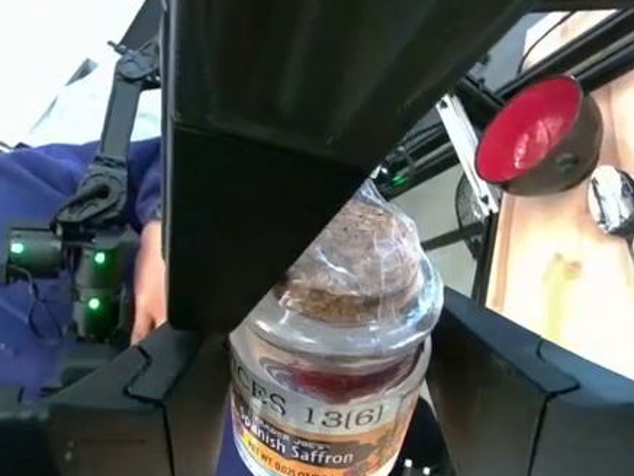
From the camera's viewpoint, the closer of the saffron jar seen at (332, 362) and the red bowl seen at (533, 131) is the saffron jar.
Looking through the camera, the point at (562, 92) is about 0.455 meters away.
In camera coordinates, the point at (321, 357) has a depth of 0.076 meters.
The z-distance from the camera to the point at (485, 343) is 0.076 meters.
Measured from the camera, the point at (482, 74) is 0.581 meters away.
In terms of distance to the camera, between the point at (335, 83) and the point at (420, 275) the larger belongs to the point at (420, 275).
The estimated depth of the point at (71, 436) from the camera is 0.038 meters.
